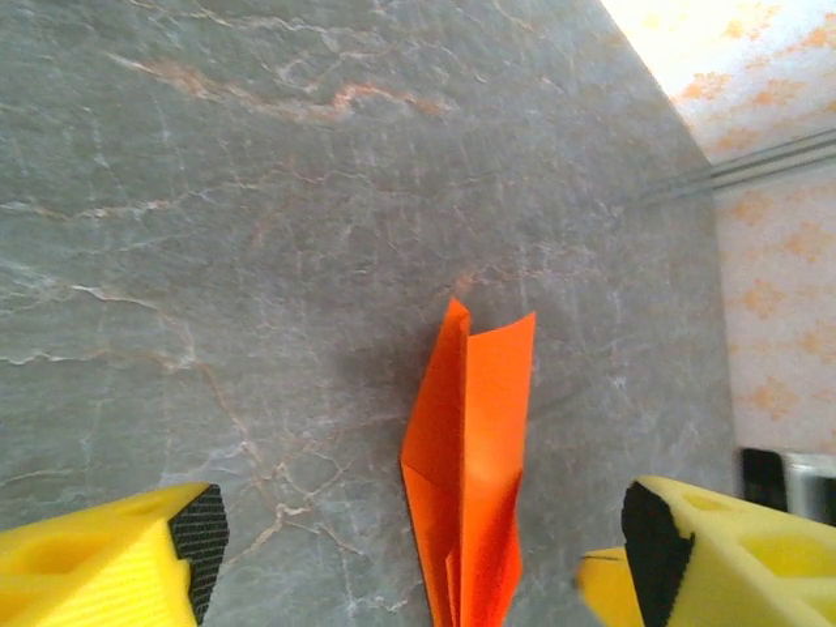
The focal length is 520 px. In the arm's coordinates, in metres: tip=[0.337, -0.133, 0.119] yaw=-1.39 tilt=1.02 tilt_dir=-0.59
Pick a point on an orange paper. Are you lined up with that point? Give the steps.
Orange paper: at (465, 431)
Where the gripper would land, going straight down: (173, 471)
Error right in the picture ≈ 0.135 m
Error up in the picture ≈ 0.010 m
Picture right, in the arm's axes = (cos(yaw), sin(yaw)) = (cos(-1.39), sin(-1.39)) = (0.180, -0.984)
Picture up, in the arm's axes = (-sin(yaw), cos(yaw)) = (0.984, 0.180)
Move = error right * picture right + error up * picture up = 0.135 * (0.180, -0.984) + 0.010 * (0.984, 0.180) = (0.034, -0.131) m
New position = tip + move = (0.337, -0.133) + (0.034, -0.131) = (0.371, -0.264) m
Length of the move = sqrt(0.034^2 + (-0.131)^2) = 0.135 m
Lined up (within 0.02 m)? 0.135 >= 0.02, so no
